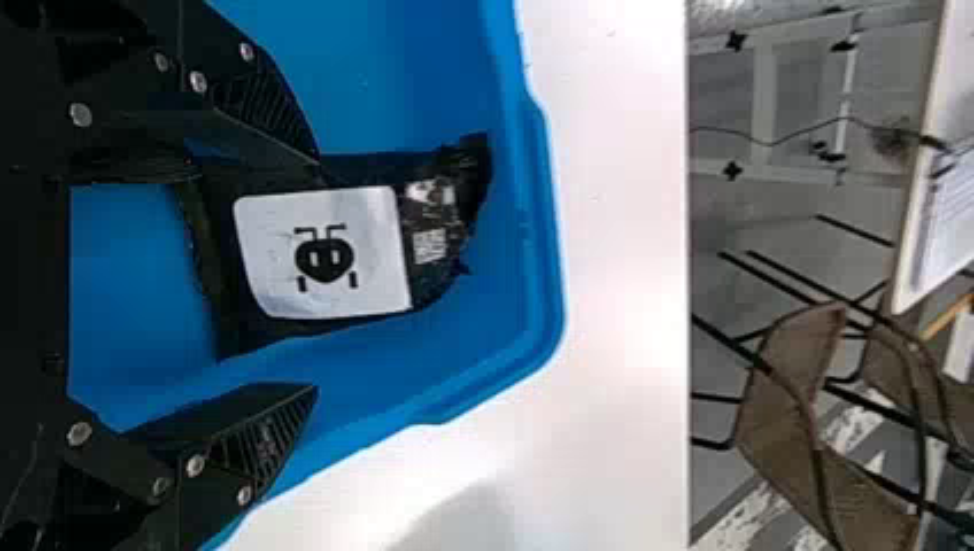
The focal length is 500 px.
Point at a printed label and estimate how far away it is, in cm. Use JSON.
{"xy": [320, 235], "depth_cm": 19.7}
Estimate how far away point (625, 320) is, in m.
0.389
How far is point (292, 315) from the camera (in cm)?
21.0
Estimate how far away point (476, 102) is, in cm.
21.1
